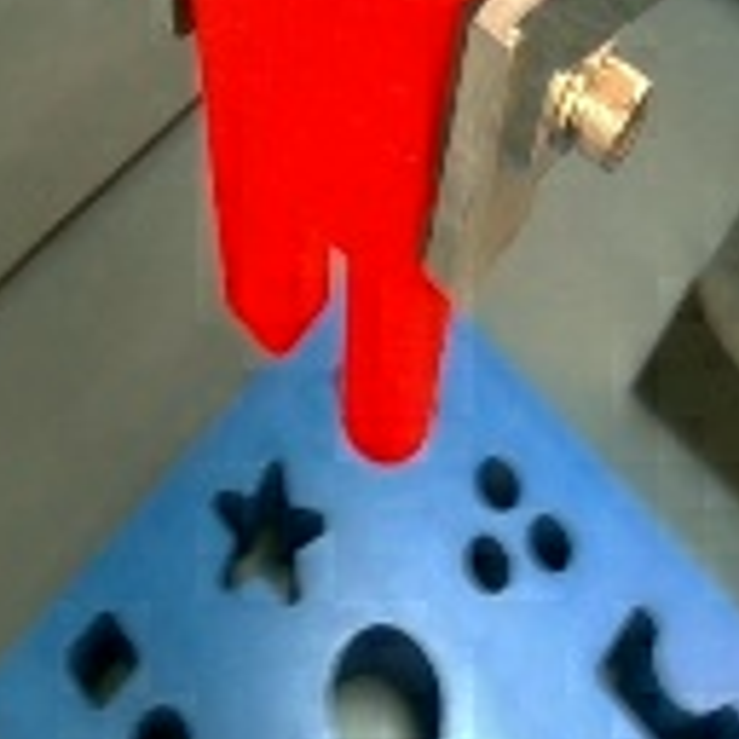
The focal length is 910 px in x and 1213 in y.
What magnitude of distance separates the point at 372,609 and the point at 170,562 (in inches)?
3.09

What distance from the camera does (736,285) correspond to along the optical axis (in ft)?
1.401

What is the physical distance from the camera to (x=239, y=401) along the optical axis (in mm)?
377

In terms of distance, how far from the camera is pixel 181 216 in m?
0.467

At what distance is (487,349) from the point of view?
0.401 m

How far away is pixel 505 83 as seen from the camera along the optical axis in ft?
0.365

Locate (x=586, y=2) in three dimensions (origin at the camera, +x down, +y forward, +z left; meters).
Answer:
(-0.033, 0.108, -0.025)

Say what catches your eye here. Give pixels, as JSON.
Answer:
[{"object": "blue block", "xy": [424, 724]}]

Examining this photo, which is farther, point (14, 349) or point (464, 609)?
point (14, 349)

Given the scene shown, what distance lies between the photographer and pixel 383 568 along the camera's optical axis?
358mm

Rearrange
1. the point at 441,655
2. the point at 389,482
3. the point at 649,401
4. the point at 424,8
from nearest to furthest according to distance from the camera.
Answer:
1. the point at 424,8
2. the point at 441,655
3. the point at 389,482
4. the point at 649,401

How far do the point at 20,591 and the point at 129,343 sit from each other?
103 mm

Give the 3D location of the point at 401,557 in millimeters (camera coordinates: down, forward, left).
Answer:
(54, 361, -12)

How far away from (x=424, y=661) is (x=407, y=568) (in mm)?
26

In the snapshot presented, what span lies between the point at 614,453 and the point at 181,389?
8.16 inches

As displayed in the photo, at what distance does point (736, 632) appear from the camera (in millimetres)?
366

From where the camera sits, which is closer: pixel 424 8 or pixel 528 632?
pixel 424 8

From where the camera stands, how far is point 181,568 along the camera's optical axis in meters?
0.348
